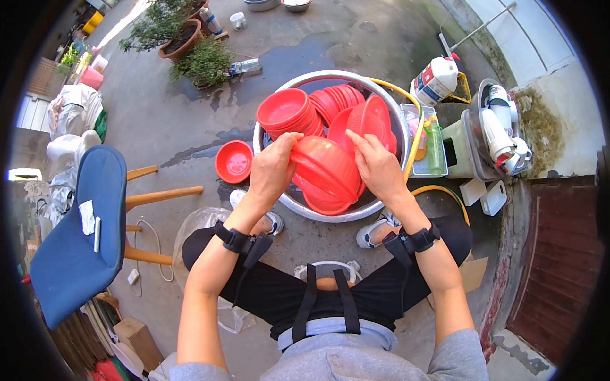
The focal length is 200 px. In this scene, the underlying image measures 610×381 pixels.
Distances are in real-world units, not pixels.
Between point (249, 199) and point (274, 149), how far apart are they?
95 millimetres

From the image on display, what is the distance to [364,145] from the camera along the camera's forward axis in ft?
1.023

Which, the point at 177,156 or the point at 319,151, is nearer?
the point at 319,151

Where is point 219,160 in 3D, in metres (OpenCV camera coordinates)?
(-0.363, -0.127, 0.773)

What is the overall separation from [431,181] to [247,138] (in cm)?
81.0

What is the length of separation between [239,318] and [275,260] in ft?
1.196

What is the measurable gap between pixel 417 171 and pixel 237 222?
68.6 cm

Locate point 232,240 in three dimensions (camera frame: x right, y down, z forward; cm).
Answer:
(-11.9, 8.2, 30.2)

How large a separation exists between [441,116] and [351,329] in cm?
98.8

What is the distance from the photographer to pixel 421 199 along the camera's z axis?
2.496 feet

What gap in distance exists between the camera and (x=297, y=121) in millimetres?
556

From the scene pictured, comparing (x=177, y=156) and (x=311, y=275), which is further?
(x=177, y=156)

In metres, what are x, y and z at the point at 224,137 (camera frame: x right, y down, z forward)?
(-0.360, -0.240, 0.809)

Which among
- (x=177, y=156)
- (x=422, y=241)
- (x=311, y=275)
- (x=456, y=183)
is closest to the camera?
(x=422, y=241)

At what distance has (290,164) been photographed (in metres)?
0.331

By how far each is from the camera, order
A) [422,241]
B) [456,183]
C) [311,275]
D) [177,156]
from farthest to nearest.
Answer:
[177,156], [456,183], [311,275], [422,241]

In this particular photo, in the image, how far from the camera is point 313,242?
0.785m

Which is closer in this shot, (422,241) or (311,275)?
(422,241)

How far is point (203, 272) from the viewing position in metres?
0.278

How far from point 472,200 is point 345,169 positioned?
0.843 m

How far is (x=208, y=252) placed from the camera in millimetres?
296

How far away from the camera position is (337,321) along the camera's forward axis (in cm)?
36.7

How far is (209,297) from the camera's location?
0.273 meters
